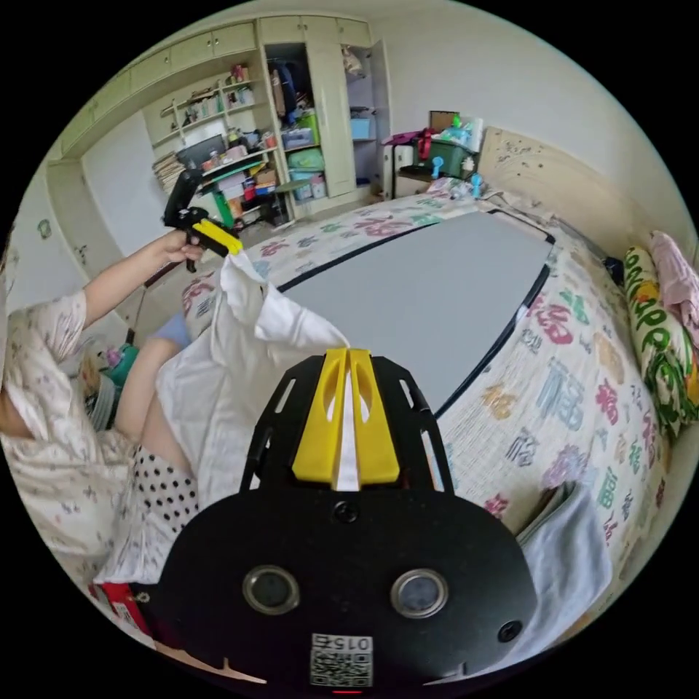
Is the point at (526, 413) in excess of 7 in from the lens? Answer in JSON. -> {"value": true}
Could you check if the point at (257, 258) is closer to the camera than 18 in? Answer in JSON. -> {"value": false}
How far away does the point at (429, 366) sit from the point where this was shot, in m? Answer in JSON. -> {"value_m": 0.444}
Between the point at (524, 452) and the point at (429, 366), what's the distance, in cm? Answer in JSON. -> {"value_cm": 30.3}
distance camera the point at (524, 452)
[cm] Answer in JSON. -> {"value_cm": 32.8}
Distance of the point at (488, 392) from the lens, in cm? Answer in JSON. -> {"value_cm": 41.6}
